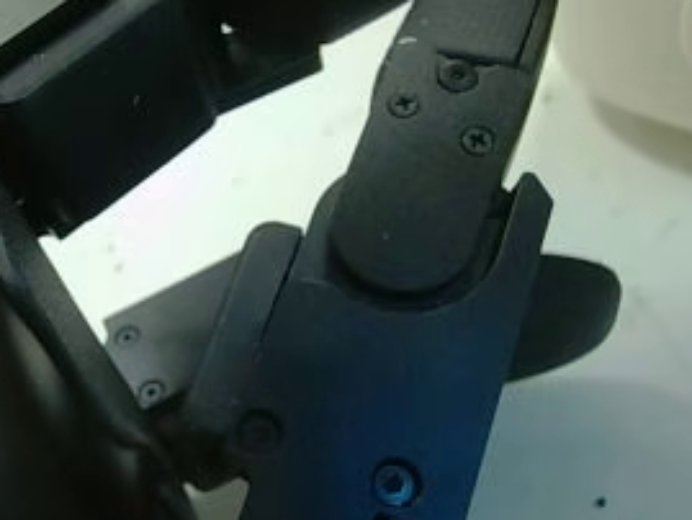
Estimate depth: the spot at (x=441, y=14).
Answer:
I'd say 90 mm.
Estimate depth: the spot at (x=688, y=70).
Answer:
I'd say 150 mm.
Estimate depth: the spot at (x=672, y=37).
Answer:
I'd say 148 mm.
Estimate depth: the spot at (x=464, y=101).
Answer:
I'd say 84 mm.
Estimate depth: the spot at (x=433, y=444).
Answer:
I'd say 73 mm.
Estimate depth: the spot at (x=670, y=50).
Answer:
I'd say 151 mm.
